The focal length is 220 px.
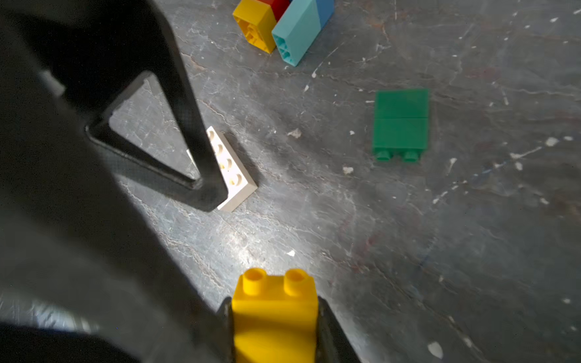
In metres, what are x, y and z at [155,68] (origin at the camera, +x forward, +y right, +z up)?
(0.079, -0.050, 0.039)

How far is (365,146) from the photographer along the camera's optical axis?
168 millimetres

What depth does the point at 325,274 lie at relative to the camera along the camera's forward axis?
158mm

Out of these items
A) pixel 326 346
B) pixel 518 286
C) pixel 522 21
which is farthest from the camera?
pixel 522 21

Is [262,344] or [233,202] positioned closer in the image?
[262,344]

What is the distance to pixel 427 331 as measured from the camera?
0.136 meters

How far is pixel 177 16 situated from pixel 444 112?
0.303 meters

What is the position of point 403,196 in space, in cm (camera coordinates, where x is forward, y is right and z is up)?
(15.5, 7.6, -0.9)

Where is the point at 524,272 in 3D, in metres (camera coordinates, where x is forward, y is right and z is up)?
(0.130, 0.129, -0.047)

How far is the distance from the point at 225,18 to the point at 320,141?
178 mm

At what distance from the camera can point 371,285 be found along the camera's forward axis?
0.149m

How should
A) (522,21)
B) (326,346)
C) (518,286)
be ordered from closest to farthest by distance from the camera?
(326,346)
(518,286)
(522,21)

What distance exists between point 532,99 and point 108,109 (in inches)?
9.06

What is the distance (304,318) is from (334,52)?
0.188 m

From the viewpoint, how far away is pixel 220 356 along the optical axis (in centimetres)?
6.3

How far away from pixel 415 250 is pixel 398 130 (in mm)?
73

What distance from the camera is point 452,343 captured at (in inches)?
5.20

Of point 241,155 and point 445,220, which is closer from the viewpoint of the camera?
point 445,220

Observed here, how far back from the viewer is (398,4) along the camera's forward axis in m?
0.183

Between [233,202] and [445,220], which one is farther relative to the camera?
[233,202]

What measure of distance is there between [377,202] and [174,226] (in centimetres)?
17.8

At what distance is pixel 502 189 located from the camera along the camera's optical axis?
0.460ft

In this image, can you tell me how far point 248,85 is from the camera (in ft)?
0.692
